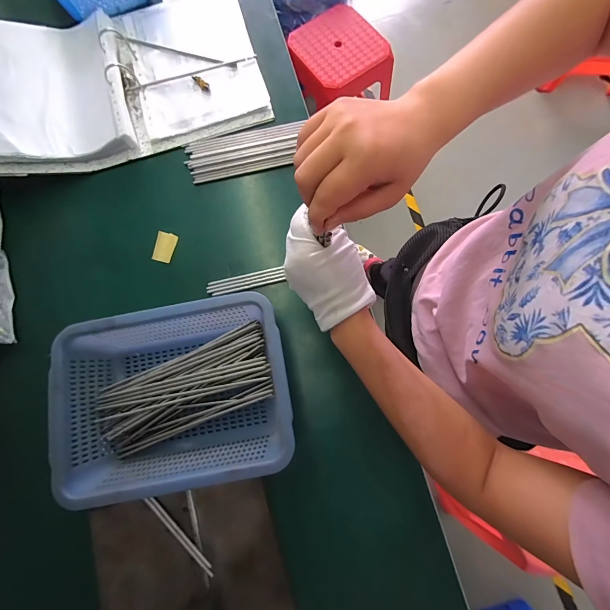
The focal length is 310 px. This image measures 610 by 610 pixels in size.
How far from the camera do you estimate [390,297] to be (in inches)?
17.99

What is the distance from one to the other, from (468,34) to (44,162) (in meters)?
1.830

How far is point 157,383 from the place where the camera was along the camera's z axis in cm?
45.9

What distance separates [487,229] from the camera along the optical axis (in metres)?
0.302

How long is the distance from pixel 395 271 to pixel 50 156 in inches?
24.18

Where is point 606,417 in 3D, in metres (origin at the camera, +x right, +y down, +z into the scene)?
(0.155, 0.058, 0.161)

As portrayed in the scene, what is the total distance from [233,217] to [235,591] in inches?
21.89

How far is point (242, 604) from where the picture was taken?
1.372 ft

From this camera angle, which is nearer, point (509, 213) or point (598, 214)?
point (598, 214)

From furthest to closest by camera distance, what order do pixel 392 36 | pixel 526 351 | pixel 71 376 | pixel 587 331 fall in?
pixel 392 36 → pixel 71 376 → pixel 526 351 → pixel 587 331

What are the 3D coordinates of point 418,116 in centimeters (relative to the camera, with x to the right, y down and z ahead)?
(8.0, -13.2, 21.4)

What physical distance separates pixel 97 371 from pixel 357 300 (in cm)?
41.6

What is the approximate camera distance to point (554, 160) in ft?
4.350

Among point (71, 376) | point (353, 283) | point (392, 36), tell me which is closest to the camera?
point (353, 283)

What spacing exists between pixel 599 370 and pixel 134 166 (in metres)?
0.676

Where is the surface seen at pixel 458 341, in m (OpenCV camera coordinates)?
(0.166, 0.039, 0.337)

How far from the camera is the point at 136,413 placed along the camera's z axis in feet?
1.461

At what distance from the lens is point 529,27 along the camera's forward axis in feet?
0.731

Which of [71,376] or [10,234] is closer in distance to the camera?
[71,376]

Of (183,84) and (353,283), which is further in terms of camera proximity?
(183,84)

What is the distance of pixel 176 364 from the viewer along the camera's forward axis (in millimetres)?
467

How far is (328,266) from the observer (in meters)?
0.272

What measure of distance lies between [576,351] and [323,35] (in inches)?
45.21
